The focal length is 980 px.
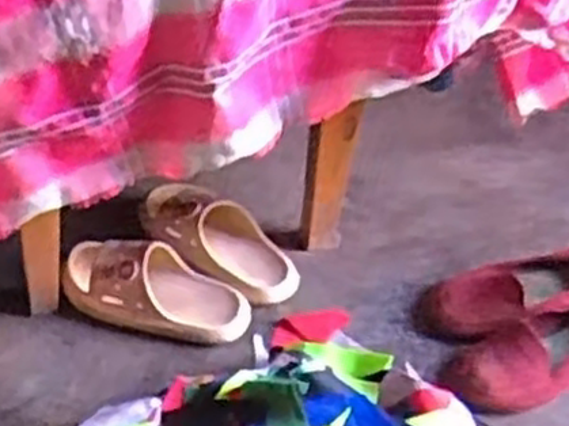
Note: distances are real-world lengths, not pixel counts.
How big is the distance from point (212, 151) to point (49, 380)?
37.8 centimetres

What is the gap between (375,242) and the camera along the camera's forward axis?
1.241m

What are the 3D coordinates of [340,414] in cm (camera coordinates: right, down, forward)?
(4.9, 18.5, 89.5)

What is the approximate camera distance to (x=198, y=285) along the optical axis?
1.117m

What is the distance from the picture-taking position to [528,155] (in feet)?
4.468

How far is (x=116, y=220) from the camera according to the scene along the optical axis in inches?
46.52

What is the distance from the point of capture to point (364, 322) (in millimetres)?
1151

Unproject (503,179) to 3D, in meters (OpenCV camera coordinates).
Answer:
(0.277, -0.040, 1.322)

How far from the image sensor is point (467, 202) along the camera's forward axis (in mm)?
1285

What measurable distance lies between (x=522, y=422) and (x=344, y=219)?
340 mm

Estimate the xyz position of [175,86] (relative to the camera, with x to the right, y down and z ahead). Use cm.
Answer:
(-8.7, -9.9, 77.1)

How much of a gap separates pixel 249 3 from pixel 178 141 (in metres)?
0.137

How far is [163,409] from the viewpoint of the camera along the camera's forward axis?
3.102ft

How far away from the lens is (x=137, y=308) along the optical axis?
1084mm

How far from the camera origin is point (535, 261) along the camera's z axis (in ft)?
3.880

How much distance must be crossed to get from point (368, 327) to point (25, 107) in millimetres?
541

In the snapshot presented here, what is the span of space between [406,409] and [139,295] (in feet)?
1.068
